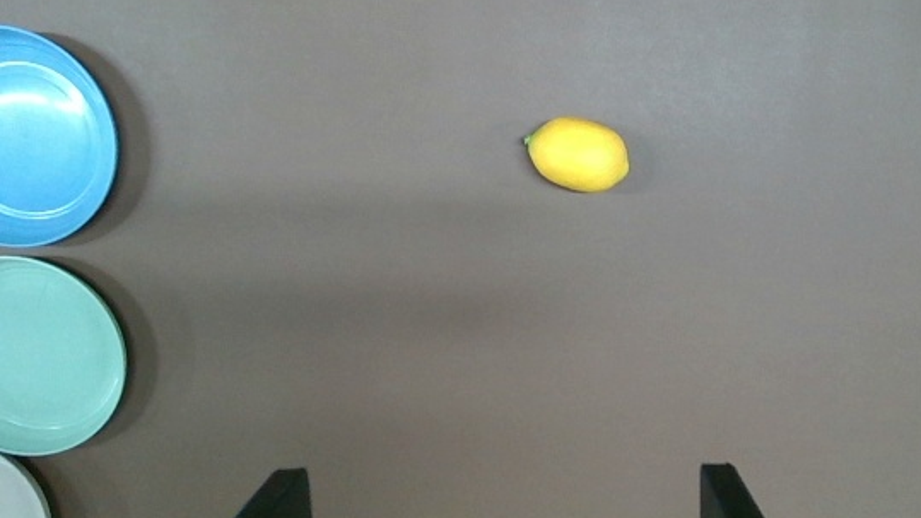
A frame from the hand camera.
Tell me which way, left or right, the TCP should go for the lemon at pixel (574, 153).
Confirmed: right.
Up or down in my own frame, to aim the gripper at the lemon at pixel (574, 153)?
Go up.
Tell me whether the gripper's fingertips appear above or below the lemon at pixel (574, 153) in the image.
The gripper's fingertips appear below the lemon at pixel (574, 153) in the image.
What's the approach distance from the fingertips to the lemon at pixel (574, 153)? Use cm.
Approx. 40.4cm.
